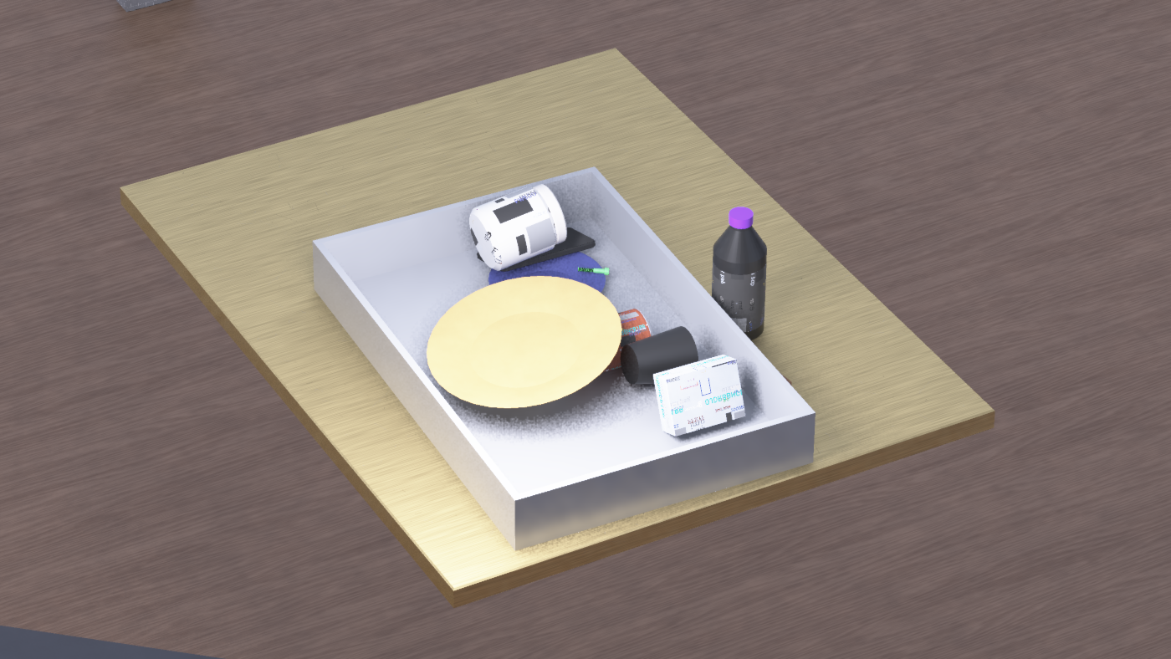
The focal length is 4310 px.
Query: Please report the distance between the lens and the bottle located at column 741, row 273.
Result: 537 centimetres
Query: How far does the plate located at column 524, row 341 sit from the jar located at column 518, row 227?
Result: 18 centimetres
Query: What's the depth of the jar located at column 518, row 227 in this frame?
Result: 543 centimetres
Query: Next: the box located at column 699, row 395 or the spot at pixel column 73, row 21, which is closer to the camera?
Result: the box located at column 699, row 395
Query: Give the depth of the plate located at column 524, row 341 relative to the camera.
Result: 532 centimetres
